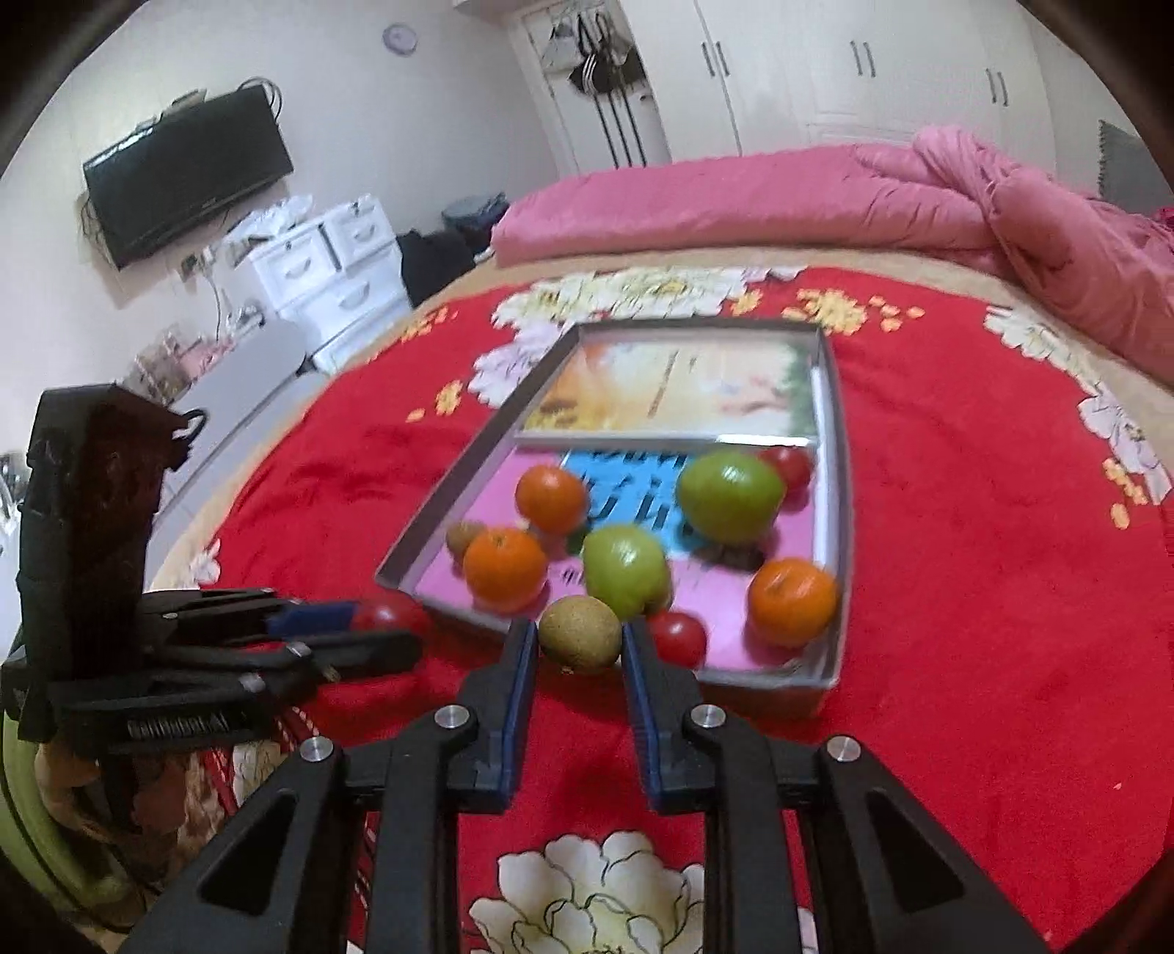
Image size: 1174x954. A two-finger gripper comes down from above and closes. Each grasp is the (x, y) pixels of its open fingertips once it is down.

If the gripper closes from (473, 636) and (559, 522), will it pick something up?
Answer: No

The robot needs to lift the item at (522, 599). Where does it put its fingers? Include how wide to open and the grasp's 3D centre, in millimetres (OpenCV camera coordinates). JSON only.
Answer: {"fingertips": [[455, 580], [589, 572]], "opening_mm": 76, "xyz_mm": [-33, 32, 228]}

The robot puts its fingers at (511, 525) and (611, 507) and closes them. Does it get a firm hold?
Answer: Yes

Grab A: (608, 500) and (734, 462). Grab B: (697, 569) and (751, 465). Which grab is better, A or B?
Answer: B

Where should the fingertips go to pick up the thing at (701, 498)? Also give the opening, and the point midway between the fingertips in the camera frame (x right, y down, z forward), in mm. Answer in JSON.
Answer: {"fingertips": [[661, 535], [794, 492]], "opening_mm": 74, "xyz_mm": [75, 0, 218]}

